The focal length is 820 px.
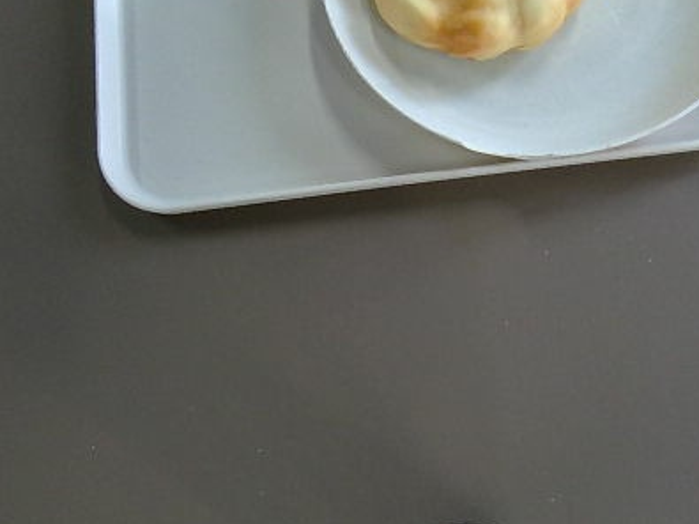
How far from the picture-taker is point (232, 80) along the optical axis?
0.401 meters

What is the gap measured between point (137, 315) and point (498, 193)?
17.5cm

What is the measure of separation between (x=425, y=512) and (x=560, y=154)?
0.528ft

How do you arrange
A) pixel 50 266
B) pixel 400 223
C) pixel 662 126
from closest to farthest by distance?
pixel 662 126 < pixel 400 223 < pixel 50 266

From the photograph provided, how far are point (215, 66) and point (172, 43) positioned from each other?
0.026m

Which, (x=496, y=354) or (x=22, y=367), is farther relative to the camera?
(x=22, y=367)

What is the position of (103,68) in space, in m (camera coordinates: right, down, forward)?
(-0.117, -0.092, 0.404)

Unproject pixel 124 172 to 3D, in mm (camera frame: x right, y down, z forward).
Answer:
(-106, -42, 395)

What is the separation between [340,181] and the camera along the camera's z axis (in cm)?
37.9

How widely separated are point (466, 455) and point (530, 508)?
0.112 feet

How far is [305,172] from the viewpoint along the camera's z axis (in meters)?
0.383

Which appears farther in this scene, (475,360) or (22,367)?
(22,367)

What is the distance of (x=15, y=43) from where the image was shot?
42.8cm

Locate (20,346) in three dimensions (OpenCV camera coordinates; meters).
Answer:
(-0.155, 0.040, 0.390)

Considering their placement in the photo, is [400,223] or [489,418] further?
[400,223]

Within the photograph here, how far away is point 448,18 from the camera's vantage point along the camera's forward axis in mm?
359

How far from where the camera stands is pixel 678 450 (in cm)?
32.9

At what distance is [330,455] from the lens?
35.4 cm

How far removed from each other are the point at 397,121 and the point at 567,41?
0.084 meters

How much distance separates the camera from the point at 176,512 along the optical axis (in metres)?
0.360

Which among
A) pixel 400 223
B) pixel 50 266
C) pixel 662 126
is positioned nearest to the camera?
pixel 662 126

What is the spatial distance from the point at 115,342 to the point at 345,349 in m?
0.108

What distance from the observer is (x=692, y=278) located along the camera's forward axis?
1.129ft
